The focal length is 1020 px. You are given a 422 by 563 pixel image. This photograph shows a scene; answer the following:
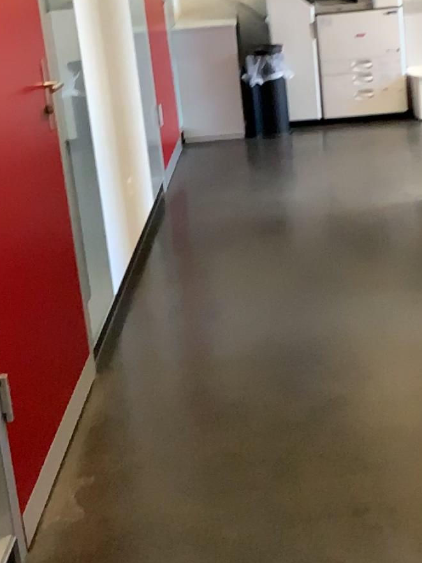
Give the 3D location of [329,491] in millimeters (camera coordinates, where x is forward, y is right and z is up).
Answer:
(2832, 323, -561)

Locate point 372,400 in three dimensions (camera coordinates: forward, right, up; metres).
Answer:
(3.26, 0.51, -0.37)

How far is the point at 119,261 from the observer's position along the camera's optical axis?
14.1 feet

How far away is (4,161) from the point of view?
2.85m

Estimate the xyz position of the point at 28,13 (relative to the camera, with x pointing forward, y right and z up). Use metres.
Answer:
(3.13, -0.57, 0.83)

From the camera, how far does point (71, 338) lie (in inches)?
134

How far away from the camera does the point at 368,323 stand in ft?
12.4

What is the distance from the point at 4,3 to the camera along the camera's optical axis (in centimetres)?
290

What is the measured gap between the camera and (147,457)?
3123 mm

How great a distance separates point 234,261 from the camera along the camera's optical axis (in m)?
4.53

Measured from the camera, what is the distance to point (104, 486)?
118 inches

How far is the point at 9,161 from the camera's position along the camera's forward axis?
9.47 feet
